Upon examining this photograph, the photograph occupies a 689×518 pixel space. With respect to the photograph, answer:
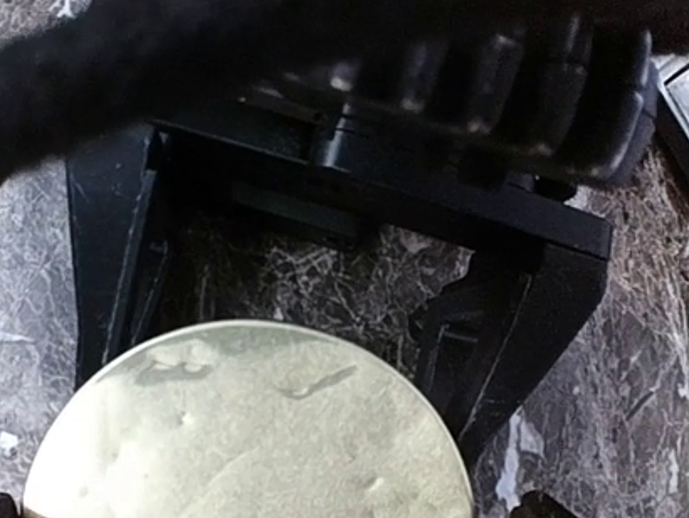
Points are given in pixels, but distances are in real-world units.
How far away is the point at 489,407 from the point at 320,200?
0.215 ft

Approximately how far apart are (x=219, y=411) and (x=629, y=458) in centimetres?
15.9

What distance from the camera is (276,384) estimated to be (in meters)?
0.099

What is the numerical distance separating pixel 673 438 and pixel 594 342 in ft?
0.174

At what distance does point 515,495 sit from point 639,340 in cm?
7.5

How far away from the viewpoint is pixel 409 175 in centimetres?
11.3

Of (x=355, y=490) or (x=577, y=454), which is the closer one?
(x=355, y=490)

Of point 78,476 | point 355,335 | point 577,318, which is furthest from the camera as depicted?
point 355,335

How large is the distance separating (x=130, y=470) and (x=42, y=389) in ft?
0.258

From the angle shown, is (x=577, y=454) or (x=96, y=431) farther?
(x=577, y=454)

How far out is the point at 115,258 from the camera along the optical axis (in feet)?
0.358

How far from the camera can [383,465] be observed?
9.6cm

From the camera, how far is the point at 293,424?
97mm

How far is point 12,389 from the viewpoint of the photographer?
14.6cm

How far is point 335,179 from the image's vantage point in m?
0.118

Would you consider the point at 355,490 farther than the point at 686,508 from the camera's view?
No

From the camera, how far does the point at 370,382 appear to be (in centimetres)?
10.2

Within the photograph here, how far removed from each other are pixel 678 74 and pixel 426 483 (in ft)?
0.590

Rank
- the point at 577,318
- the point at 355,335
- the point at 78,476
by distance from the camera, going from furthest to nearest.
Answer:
the point at 355,335 → the point at 577,318 → the point at 78,476

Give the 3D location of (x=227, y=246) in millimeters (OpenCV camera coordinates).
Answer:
(-35, -4, 172)

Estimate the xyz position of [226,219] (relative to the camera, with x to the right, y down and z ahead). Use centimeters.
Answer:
(-3.6, -1.2, 17.4)

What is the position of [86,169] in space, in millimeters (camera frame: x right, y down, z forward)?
(-52, -18, 107)

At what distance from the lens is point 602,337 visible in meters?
0.193
